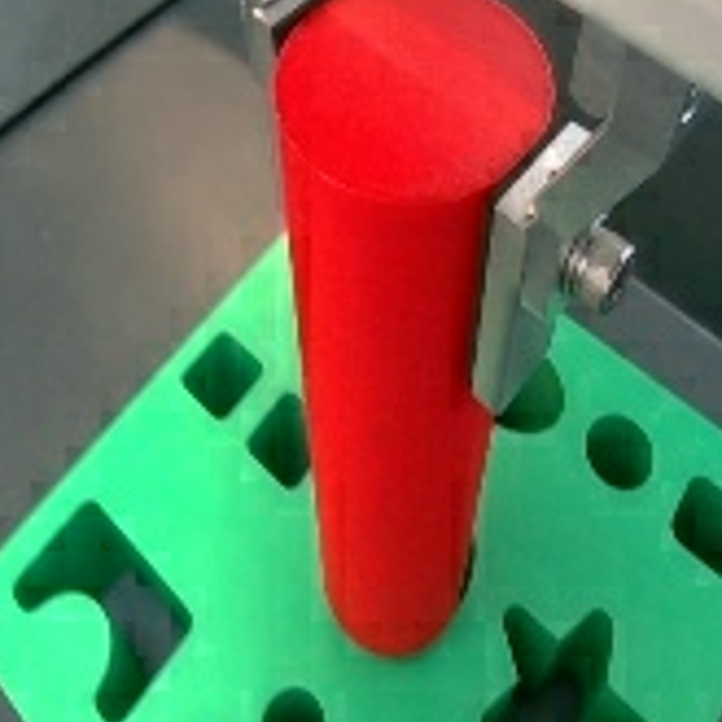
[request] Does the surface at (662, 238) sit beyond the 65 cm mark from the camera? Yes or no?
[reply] No.
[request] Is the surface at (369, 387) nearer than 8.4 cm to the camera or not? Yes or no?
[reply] No.
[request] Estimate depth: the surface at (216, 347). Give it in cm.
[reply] ~30.1 cm.
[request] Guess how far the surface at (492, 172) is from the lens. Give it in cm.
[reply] ~11.2 cm.
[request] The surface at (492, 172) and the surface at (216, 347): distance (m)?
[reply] ~0.208 m.
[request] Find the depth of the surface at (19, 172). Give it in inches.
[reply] ~17.1 in.
